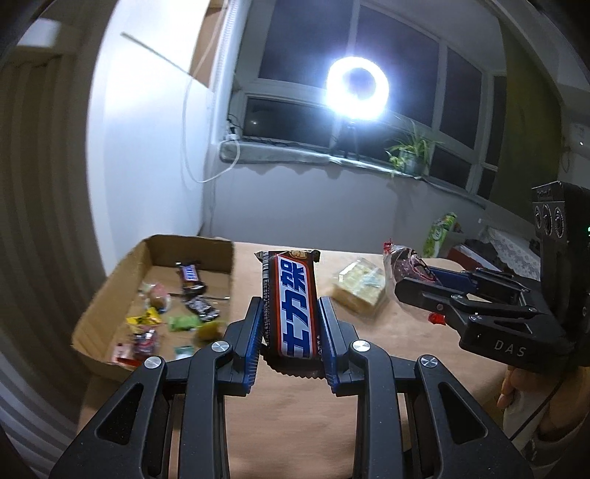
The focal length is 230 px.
**Find the depth of the spot at pixel (177, 305). Give it in inches.**
11.5 inches.

**Tell me the distance between the camera and the spot at pixel (354, 153). Give it in inches.**
36.1 inches.

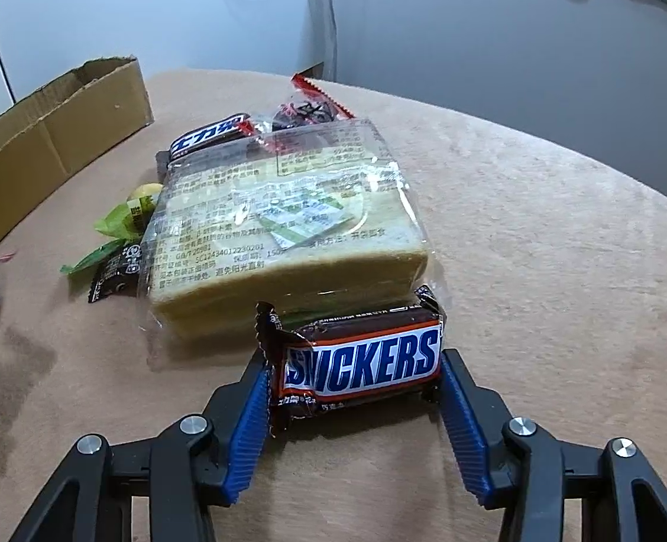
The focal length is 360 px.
**Find the depth of the spot at pixel (615, 430). Give it in inches.**
3.9 inches.

**Tell me the distance between the camera and the spot at pixel (60, 101). Give it in inches.**
12.0 inches.

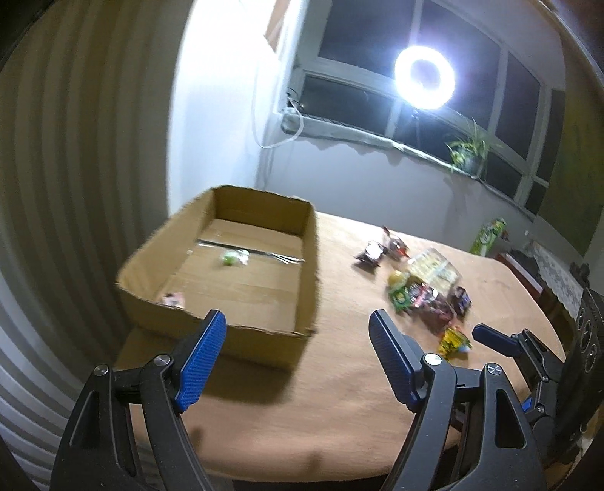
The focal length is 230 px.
**Find the depth of the spot at pixel (381, 343). Give it in inches.**
3.6 inches.

**Tell me the distance between the camera and the spot at pixel (345, 227). Give it in inches.**
18.0 inches.

